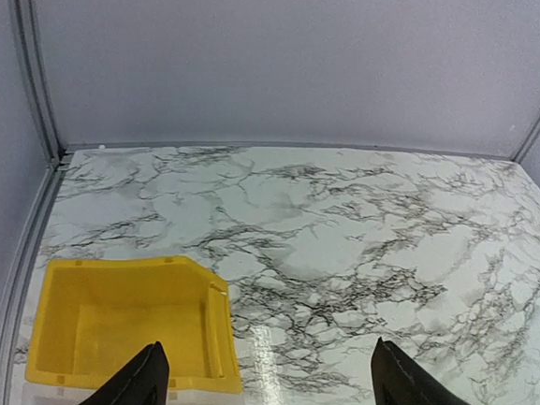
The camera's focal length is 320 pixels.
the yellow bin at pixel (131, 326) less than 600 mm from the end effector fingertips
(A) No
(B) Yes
B
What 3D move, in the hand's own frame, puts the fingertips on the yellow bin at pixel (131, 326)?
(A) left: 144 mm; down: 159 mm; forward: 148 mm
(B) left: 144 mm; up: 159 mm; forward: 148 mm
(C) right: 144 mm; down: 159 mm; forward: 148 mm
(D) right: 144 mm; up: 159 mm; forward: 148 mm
A
